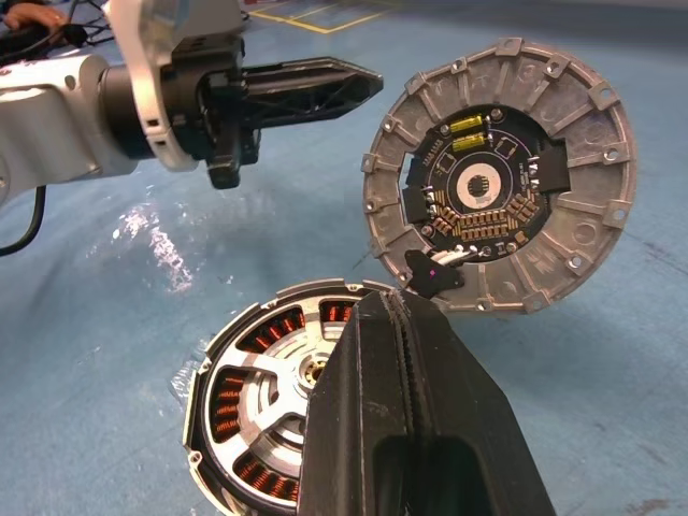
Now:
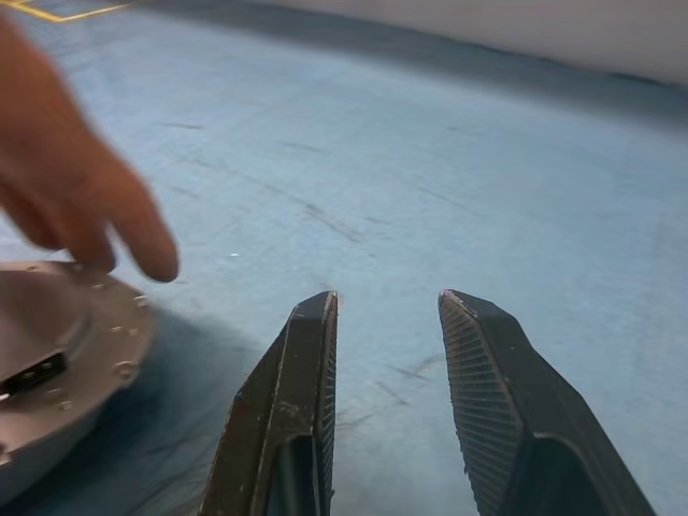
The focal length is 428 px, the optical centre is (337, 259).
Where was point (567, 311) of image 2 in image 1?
out of view
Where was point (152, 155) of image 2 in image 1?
hidden
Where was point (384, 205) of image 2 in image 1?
out of view
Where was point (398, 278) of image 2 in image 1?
out of view
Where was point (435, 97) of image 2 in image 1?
out of view
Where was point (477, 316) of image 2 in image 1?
on the gripper
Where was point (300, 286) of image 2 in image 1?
[664, 353]
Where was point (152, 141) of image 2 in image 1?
hidden
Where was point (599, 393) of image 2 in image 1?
out of view
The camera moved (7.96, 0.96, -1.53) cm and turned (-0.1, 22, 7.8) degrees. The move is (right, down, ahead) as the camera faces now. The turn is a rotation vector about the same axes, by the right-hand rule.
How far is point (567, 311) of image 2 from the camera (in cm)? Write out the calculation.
In image 1: out of view, so can't triangulate
Depth by eye: about 20.5 cm
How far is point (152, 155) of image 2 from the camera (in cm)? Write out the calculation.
In image 1: hidden, so can't triangulate
Depth by eye: about 31.8 cm
